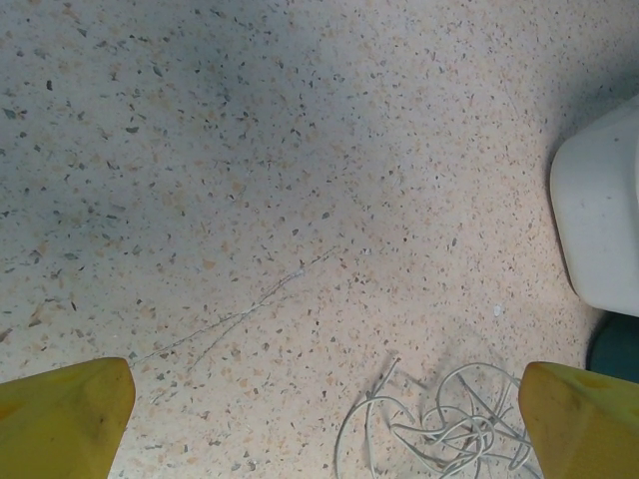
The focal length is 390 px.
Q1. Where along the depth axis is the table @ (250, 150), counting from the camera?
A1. 17.1 cm.

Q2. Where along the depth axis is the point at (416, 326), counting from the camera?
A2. 22.2 cm.

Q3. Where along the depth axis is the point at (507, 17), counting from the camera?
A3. 27.2 cm.

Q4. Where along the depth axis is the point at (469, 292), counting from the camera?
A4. 24.7 cm.

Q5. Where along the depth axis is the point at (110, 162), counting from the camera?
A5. 14.2 cm.

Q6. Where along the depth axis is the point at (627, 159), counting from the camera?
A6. 24.0 cm.

